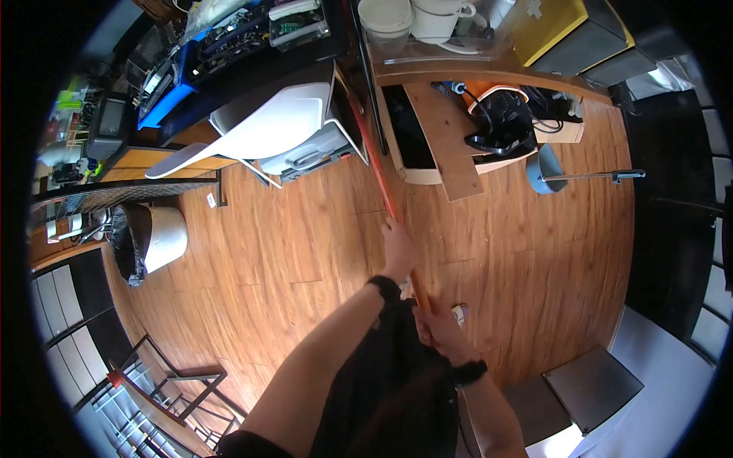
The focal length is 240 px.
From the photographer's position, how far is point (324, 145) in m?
0.806

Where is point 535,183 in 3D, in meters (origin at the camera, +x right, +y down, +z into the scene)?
(0.782, -0.285, 1.000)

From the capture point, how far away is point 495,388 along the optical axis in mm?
292

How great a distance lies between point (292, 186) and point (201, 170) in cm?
51.9

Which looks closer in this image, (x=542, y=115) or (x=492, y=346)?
(x=542, y=115)

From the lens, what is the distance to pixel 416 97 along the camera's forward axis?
60.1 centimetres

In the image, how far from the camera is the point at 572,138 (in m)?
0.756

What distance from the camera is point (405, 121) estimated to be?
2.943ft

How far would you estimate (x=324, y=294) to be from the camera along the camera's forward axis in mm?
1183

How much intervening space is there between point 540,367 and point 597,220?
104.8 cm

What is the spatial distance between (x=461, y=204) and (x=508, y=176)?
0.954 ft

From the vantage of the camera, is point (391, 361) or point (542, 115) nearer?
point (391, 361)

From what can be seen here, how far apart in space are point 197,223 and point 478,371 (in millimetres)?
1596

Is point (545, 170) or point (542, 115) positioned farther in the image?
point (545, 170)

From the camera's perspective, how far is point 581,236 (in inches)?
41.63

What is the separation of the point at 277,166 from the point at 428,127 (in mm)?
597

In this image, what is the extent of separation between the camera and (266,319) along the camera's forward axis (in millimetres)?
1235

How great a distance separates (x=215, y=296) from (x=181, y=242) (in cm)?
43.2

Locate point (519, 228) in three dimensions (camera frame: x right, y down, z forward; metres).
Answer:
(0.707, -0.057, 1.071)

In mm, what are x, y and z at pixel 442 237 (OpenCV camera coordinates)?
(282, -9, 1088)

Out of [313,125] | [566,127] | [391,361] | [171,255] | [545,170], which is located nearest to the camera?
[391,361]

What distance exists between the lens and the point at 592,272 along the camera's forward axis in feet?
3.518

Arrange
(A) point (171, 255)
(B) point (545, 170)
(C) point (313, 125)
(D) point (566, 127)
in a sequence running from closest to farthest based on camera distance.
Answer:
(C) point (313, 125)
(D) point (566, 127)
(B) point (545, 170)
(A) point (171, 255)
